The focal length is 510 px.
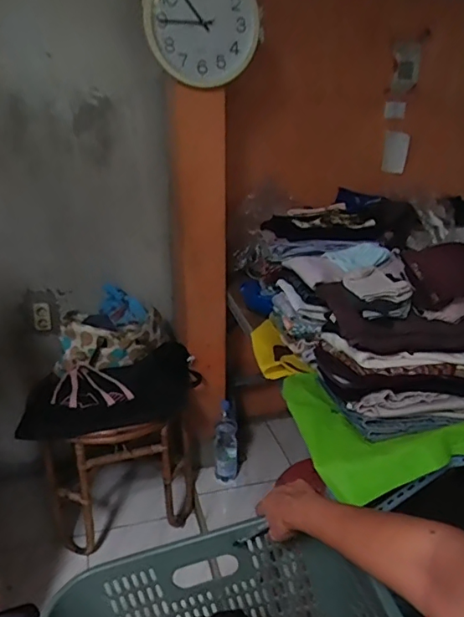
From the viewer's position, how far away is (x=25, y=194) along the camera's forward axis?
1.858 metres

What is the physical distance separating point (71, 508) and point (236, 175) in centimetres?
133.7

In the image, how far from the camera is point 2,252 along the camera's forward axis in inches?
73.75

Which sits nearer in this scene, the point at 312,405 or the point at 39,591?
the point at 312,405

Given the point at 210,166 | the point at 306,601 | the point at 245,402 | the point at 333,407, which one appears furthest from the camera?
the point at 245,402

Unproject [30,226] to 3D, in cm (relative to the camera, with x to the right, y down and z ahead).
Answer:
(-71.2, -28.7, 187.6)

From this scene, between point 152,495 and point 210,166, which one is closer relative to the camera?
point 210,166

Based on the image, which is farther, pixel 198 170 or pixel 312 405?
pixel 198 170

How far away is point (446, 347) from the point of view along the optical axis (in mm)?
920

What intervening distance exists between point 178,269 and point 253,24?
0.812 metres

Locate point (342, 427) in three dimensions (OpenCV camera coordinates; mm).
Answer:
(216, 234, 971)

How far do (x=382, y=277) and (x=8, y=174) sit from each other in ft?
4.686

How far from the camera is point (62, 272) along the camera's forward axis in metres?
1.923

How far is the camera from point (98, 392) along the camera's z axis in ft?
5.625

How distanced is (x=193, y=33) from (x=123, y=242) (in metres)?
0.744

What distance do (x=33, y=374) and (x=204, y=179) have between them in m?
1.006

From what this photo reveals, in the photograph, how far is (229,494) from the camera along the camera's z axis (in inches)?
75.29

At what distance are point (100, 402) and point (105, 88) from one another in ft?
3.546

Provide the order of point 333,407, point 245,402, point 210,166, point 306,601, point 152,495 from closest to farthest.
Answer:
point 306,601, point 333,407, point 210,166, point 152,495, point 245,402

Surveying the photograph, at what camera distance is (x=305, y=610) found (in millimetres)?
712

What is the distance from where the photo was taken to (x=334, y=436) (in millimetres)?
934

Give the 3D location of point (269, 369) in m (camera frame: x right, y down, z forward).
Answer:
(0.088, 0.143, 1.177)

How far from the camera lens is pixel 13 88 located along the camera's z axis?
5.706 ft
